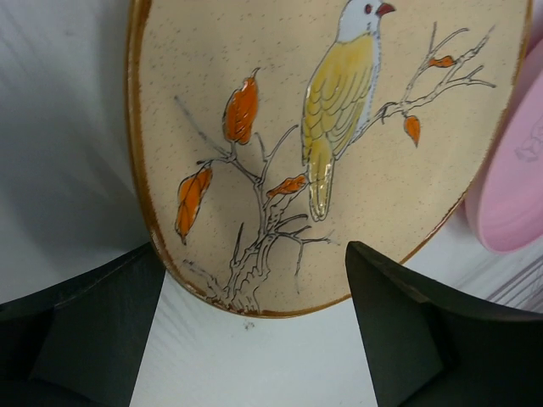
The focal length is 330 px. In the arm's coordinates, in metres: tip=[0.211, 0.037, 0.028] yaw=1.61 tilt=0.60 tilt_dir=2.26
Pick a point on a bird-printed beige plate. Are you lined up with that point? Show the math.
Bird-printed beige plate: at (381, 187)
Where the gripper would land, going straight down: (248, 237)
Gap right in the picture ≈ 0.084 m
Gap up in the picture ≈ 0.006 m
Picture right, in the arm's axes = (cos(yaw), sin(yaw)) = (cos(1.61), sin(1.61)) = (-0.039, 0.999)
Picture up, in the arm's axes = (-sin(yaw), cos(yaw)) = (-0.999, -0.039)
Move = gap right × picture right + gap up × picture up = 0.084 × (-0.039, 0.999) + 0.006 × (-0.999, -0.039) = (-0.009, 0.084) m
New position = tip + move = (0.211, 0.037) + (-0.009, 0.084) = (0.202, 0.121) m
Distance to move = √((-0.009)² + 0.084²) = 0.084 m
Lined up (within 0.02 m)? 0.084 ≥ 0.02, so no
